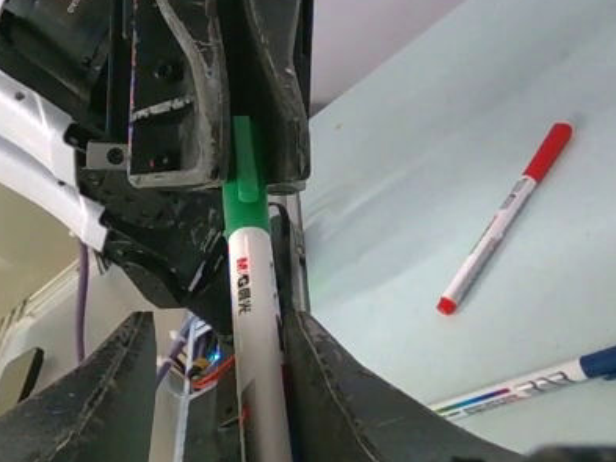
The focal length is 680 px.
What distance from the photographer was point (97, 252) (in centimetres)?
45.9

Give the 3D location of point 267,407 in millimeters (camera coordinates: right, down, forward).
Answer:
(-8, 33, 126)

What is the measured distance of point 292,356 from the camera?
119mm

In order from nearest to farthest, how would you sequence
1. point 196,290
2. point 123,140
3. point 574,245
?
point 123,140, point 574,245, point 196,290

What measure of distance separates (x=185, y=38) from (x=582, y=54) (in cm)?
38.1

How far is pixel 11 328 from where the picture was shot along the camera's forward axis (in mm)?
968

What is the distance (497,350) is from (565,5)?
29.9 cm

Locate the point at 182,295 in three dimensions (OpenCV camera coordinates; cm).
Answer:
(-9.0, 4.6, 47.1)

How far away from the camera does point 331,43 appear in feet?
2.414

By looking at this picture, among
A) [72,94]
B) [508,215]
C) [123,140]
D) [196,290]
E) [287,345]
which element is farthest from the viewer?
[196,290]

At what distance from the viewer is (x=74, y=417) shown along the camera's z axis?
0.081m

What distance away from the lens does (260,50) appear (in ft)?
0.611

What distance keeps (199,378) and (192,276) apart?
0.118 m

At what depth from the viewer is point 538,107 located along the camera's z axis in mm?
484

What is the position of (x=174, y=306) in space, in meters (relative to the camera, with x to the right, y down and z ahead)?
(-0.097, 0.054, 0.477)

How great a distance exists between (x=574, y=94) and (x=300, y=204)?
24.5cm

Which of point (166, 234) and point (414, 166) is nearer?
point (166, 234)

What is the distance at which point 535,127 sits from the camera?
1.552ft

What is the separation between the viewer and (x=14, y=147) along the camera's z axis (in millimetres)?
427

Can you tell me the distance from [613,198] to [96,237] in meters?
0.318

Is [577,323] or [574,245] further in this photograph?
[574,245]

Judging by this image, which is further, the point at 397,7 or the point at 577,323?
the point at 397,7

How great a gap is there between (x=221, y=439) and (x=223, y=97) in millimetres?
359
